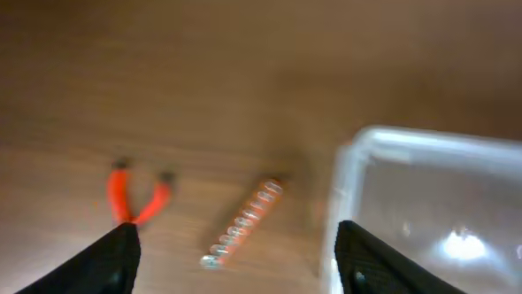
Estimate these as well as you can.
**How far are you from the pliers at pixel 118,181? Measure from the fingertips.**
28.8 centimetres

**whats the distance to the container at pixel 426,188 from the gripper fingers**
31.1 centimetres

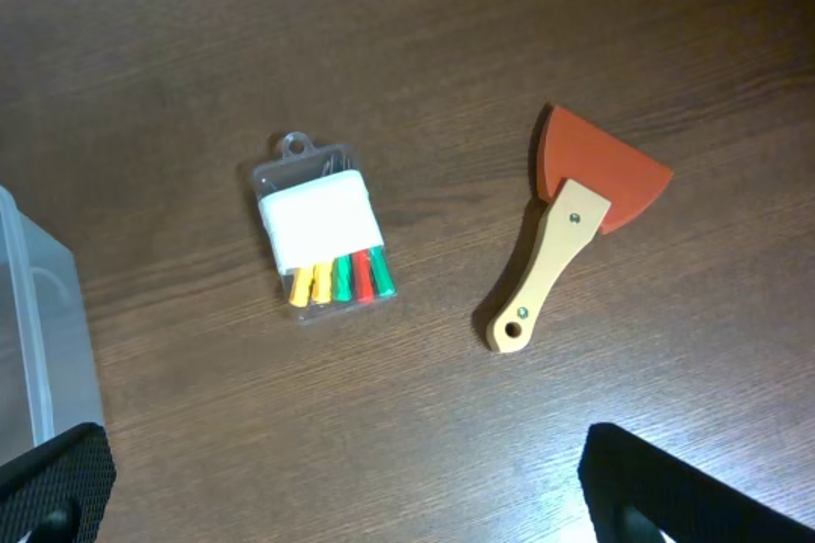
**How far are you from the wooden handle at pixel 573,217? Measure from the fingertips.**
29.5 centimetres

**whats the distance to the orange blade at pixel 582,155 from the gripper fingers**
32.9 centimetres

